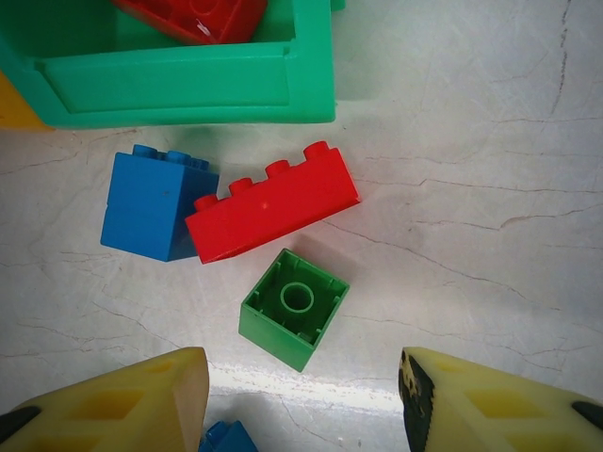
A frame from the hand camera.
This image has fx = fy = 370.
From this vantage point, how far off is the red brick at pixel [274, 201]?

About 13.2cm

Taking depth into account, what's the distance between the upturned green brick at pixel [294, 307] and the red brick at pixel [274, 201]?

About 4.7cm

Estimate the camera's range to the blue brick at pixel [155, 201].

About 14.3cm

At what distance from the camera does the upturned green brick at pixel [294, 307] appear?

About 15.2cm

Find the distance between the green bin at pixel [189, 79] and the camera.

About 12.9cm

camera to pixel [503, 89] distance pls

About 14.3cm

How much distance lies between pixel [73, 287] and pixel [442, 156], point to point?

About 18.9cm

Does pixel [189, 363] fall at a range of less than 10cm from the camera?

Yes

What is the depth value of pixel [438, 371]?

About 7.5cm

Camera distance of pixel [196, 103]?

About 13.4cm

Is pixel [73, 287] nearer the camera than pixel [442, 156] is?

No

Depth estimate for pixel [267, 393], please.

About 16.8cm

